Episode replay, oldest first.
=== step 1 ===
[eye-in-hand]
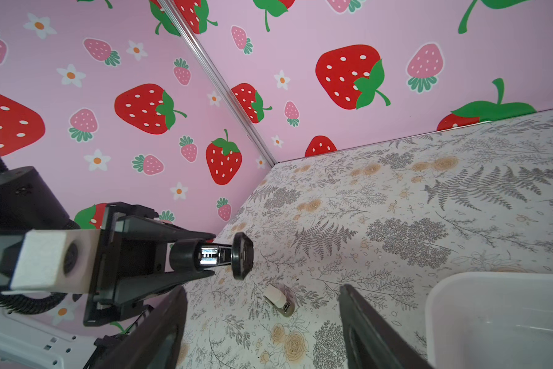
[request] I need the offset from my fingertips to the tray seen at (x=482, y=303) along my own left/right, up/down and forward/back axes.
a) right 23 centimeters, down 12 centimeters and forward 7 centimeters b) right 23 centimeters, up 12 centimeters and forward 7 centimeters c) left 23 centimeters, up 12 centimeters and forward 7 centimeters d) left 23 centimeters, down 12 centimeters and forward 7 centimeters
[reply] a) right 23 centimeters, down 12 centimeters and forward 7 centimeters
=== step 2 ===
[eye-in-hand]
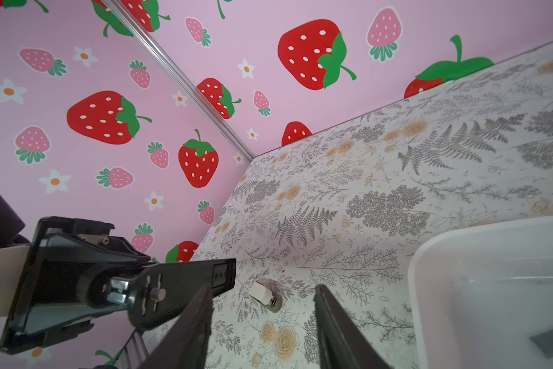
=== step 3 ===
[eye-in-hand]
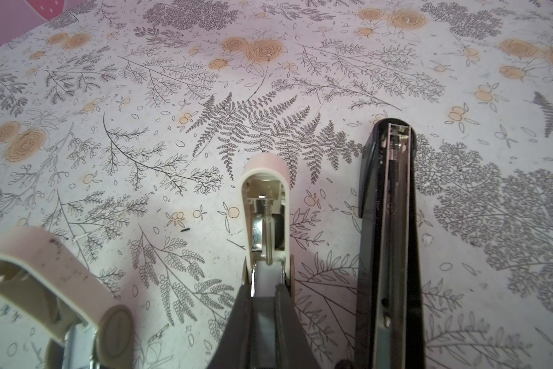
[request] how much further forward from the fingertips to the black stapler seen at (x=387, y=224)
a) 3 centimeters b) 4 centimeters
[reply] a) 3 centimeters
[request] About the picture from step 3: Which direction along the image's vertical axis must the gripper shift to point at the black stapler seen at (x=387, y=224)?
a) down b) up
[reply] b) up
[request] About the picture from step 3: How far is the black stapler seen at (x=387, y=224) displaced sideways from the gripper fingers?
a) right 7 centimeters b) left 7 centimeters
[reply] a) right 7 centimeters
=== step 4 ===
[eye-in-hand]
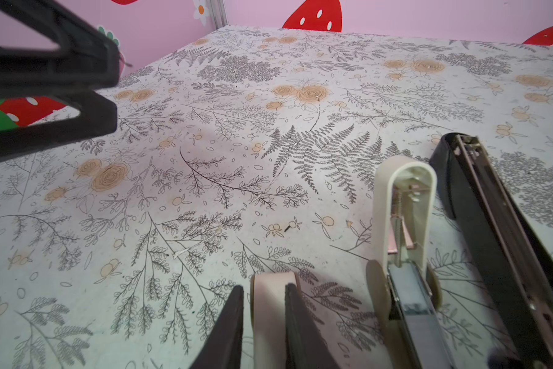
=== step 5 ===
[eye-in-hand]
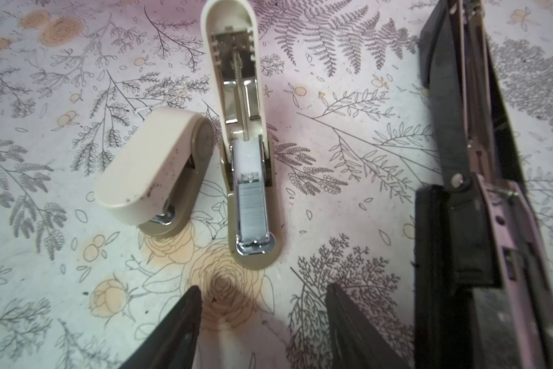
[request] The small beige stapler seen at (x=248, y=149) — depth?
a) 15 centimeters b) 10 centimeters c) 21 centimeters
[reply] b) 10 centimeters
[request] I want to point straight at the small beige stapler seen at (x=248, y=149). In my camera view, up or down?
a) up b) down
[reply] a) up
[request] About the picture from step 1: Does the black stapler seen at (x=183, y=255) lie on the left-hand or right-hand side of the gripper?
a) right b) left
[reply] b) left
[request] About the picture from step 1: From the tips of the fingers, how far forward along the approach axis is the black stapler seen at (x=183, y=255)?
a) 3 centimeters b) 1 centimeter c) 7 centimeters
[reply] c) 7 centimeters
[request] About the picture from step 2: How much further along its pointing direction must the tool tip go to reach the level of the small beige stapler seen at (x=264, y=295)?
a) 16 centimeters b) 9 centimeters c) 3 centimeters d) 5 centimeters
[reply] a) 16 centimeters
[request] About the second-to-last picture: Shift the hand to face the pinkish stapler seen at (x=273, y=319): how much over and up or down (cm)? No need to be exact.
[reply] Right 1 centimeter and down 1 centimeter.
